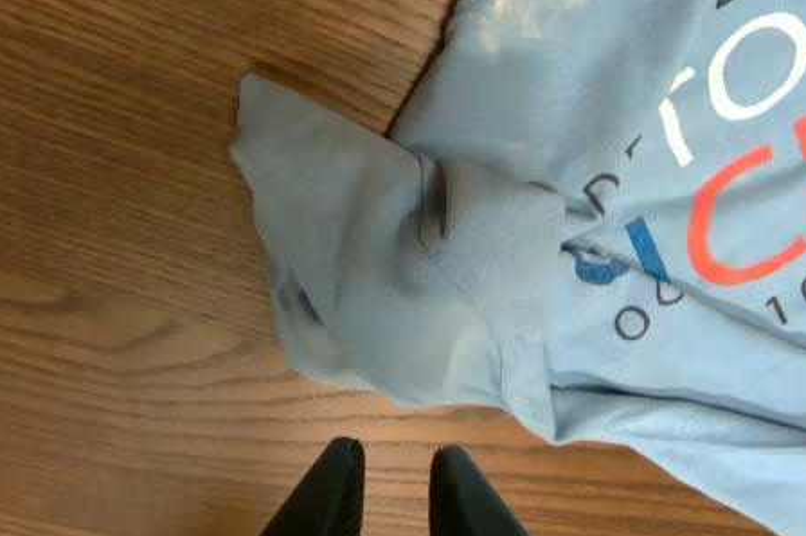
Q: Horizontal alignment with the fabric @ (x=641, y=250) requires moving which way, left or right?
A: Right.
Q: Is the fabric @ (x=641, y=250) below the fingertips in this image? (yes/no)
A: No.
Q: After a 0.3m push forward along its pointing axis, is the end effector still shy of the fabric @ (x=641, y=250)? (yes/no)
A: No.
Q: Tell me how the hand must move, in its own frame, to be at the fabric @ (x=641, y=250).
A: Right by 0.096m, down by 0.026m, forward by 0.140m.
